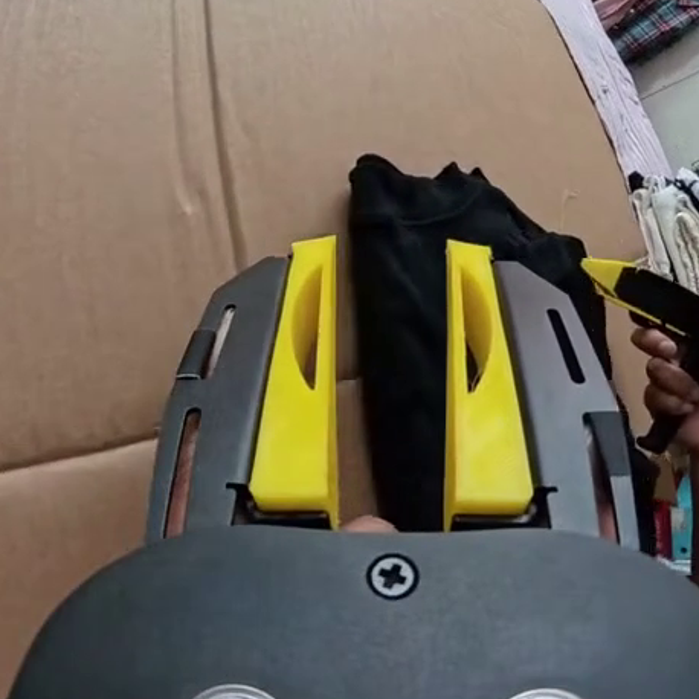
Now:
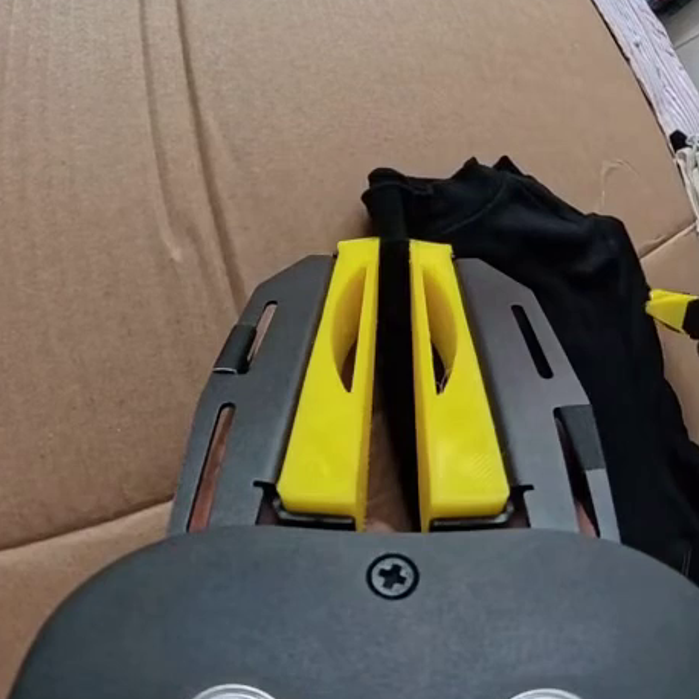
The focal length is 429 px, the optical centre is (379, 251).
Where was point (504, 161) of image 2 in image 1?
[477, 171]
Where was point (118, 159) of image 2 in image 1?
[142, 117]
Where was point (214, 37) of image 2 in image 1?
[234, 27]
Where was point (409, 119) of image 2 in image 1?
[396, 125]
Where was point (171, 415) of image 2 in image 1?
[169, 353]
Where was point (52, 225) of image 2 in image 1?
[76, 164]
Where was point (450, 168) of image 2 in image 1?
[432, 169]
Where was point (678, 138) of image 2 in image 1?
[636, 179]
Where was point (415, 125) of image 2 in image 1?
[400, 131]
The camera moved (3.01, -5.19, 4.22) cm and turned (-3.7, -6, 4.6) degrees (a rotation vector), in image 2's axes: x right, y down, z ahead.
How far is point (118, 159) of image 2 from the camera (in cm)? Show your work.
In image 1: (142, 117)
Lens distortion: too large to triangulate
Estimated depth ≈ 31.8 cm
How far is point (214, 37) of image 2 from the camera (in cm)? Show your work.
In image 1: (234, 27)
Lens distortion: too large to triangulate
Estimated depth ≈ 40.5 cm
